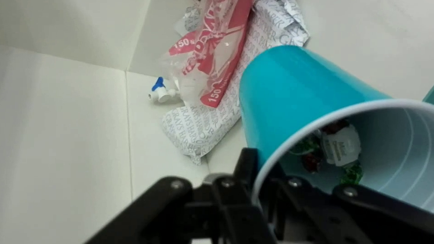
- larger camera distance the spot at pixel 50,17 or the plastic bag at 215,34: spot at pixel 50,17
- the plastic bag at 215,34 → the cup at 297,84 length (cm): 37.4
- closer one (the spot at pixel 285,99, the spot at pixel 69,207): spot at pixel 285,99
